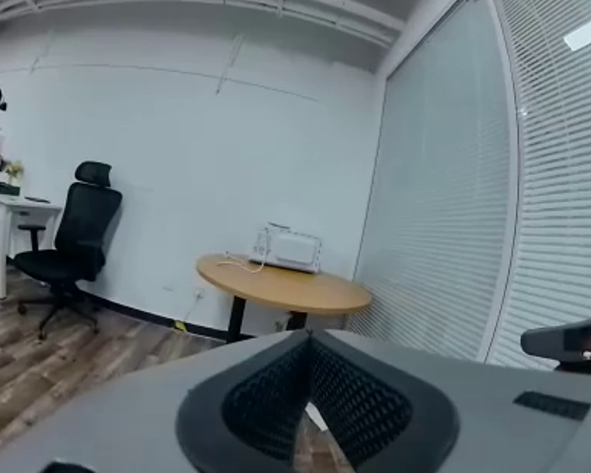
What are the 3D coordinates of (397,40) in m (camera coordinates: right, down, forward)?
(0.793, -1.562, 1.375)

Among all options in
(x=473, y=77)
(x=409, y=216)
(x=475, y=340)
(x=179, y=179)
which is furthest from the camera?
(x=179, y=179)

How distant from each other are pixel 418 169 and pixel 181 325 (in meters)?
2.006

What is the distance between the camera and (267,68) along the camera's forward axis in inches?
66.47

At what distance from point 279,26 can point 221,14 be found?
1.918ft

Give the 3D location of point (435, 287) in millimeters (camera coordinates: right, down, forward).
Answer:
(540, 204, 801)

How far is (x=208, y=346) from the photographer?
5.356 feet

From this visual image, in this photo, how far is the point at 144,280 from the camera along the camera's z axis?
1.698 meters

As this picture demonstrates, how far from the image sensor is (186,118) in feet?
5.408

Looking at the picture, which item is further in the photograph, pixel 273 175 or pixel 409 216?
pixel 273 175

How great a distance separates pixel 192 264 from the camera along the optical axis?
173.6 cm

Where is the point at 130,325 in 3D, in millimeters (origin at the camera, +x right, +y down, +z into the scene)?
(-1286, 703, 1570)

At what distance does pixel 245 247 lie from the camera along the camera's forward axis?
1774 mm

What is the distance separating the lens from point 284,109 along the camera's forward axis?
1726 millimetres

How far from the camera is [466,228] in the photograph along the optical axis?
2.274 feet

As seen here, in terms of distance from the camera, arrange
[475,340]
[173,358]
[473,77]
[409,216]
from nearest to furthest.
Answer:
[475,340] < [473,77] < [409,216] < [173,358]

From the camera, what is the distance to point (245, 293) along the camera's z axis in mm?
846

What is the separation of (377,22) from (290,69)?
2.667 ft

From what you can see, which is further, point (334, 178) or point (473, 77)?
point (334, 178)

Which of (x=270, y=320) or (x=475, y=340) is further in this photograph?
(x=270, y=320)

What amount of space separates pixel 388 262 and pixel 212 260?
968mm

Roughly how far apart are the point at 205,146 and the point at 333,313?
1547mm

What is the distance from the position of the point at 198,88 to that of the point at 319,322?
219.3 centimetres
